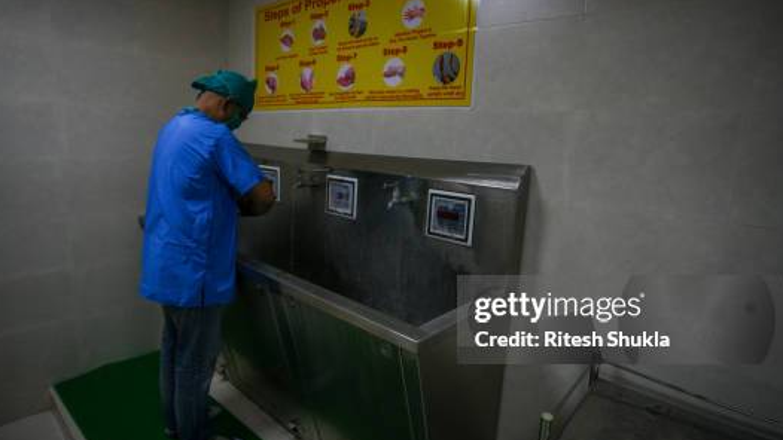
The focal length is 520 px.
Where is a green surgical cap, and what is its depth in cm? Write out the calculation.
Pixel: (229, 88)
Edges: (198, 78), (253, 97)
Apparent span = sqrt((253 - 198)^2 + (97 - 78)^2) = 58 px
Real span: about 24.7 cm
Distance from the camera = focal length * real span / apparent span = 520 * 24.7 / 58 = 221.4 cm
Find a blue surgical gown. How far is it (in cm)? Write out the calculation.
Pixel: (194, 211)
Edges: (183, 305), (204, 115)
Apparent span = sqrt((204 - 183)^2 + (305 - 115)^2) = 191 px
Real span: about 78.3 cm
Distance from the camera = focal length * real span / apparent span = 520 * 78.3 / 191 = 213.2 cm
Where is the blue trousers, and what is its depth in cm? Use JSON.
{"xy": [189, 370], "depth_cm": 227.9}
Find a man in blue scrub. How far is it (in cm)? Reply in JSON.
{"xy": [200, 250], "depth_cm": 211.8}
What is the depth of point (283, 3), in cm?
284.9
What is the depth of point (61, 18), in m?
2.619
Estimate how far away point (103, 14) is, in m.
2.752
